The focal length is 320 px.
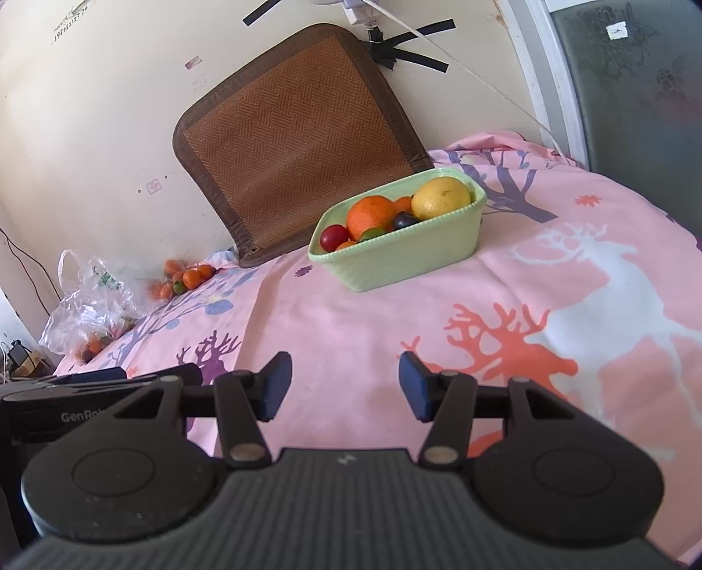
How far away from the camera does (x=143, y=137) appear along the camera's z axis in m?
0.520

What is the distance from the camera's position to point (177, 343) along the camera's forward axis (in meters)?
0.388

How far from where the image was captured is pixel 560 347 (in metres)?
0.167

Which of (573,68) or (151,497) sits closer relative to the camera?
(151,497)

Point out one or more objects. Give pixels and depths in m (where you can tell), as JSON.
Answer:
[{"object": "red fruit", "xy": [332, 236], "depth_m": 0.323}, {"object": "yellow lemon", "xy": [441, 197], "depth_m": 0.282}, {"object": "crumpled clear plastic bag", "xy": [94, 307]}, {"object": "light green basket", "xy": [408, 259], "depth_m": 0.282}, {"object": "brown woven mat", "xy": [290, 140], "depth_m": 0.521}]

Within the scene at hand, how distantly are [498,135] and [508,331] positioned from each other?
0.424m

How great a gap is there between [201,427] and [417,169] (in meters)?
0.490

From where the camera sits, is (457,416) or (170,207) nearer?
(457,416)

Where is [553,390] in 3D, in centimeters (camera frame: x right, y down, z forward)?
(11.7, 6.0, 14.7)

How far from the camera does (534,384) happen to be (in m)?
0.081

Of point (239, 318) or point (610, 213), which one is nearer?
point (610, 213)

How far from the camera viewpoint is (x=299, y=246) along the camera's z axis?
0.525 m

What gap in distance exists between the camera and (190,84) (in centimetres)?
47.5

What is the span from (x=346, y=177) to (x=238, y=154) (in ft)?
0.653

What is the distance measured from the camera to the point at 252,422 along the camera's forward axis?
68 millimetres

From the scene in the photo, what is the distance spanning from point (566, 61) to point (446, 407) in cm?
55.0

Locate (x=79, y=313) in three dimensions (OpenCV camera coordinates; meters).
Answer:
(-0.573, 0.070, 0.539)

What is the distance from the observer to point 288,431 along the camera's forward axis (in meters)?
0.205
